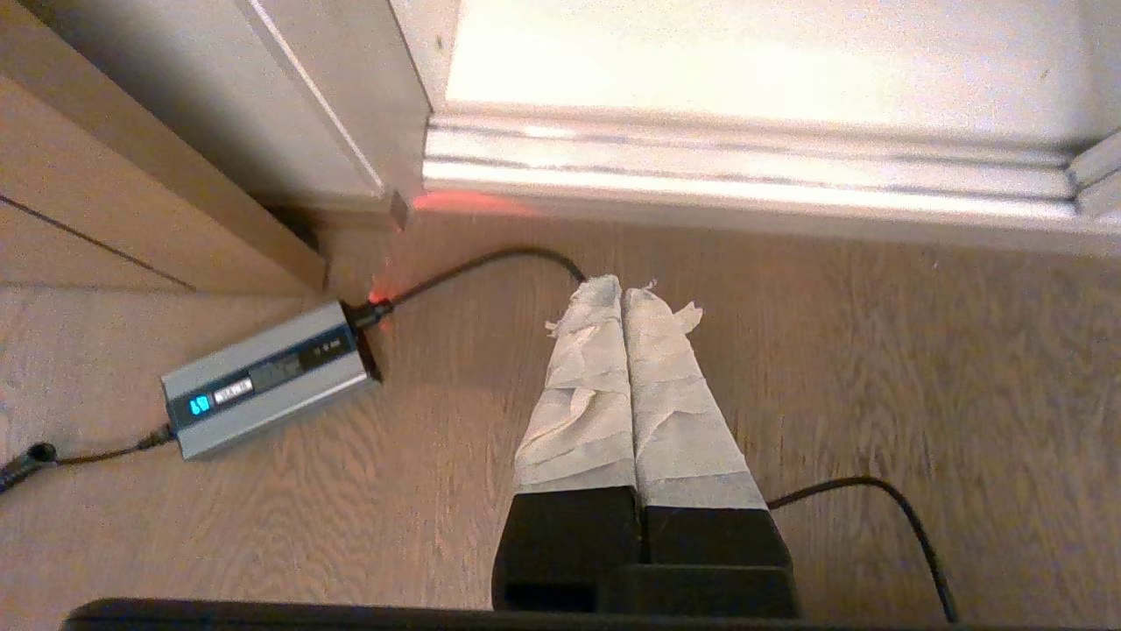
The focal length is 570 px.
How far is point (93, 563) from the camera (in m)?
0.64
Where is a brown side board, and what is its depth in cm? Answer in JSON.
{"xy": [132, 202], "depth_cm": 46.0}
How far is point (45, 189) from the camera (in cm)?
44.7
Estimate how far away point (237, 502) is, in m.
0.65
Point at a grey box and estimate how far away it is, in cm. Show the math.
Location: (264, 377)
Opposite edges: (167, 422), (358, 339)
Apparent size = √((358 − 167)² + (422 − 339)²) = 208 px
Actual size ≈ 22.7 cm
Depth = focal length × actual size ÷ apparent size = 570 × 22.7 ÷ 208 = 62.2 cm
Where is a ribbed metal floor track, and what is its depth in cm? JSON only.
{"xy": [743, 167], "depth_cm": 66.7}
